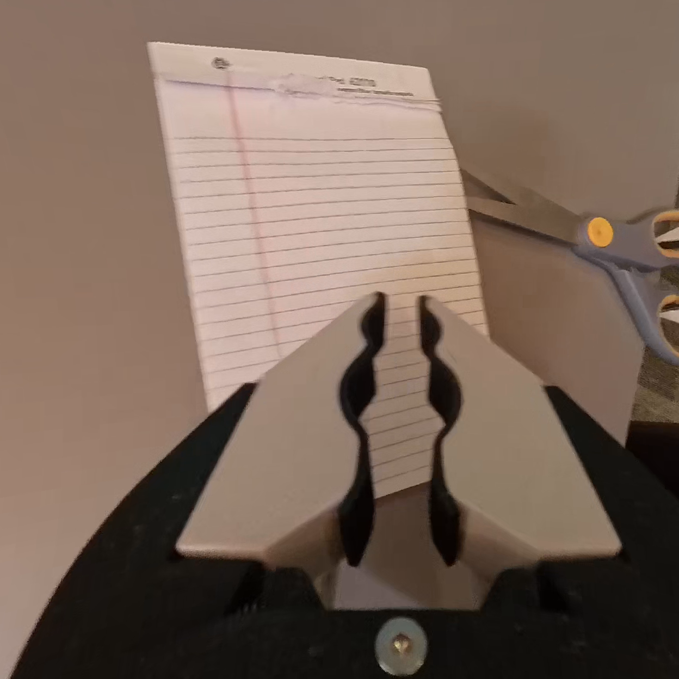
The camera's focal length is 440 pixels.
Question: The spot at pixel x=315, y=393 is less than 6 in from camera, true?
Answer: yes

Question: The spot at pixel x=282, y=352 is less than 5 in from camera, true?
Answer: no

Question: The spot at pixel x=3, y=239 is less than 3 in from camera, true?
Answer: no

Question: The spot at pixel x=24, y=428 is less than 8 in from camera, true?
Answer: yes

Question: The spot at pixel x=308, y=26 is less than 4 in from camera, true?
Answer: no

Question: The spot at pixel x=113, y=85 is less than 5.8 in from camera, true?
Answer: no

